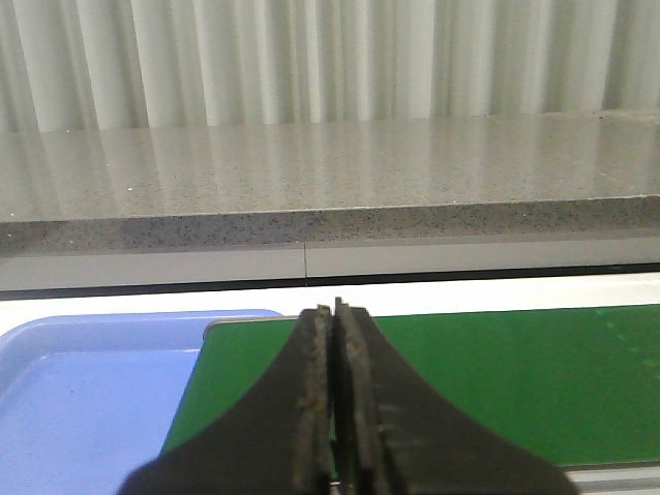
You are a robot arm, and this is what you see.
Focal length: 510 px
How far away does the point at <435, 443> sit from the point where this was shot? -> 63 millimetres.
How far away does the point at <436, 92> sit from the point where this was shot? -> 1063 millimetres.
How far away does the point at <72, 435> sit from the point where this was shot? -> 383 millimetres.
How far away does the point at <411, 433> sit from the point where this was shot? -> 66 millimetres.
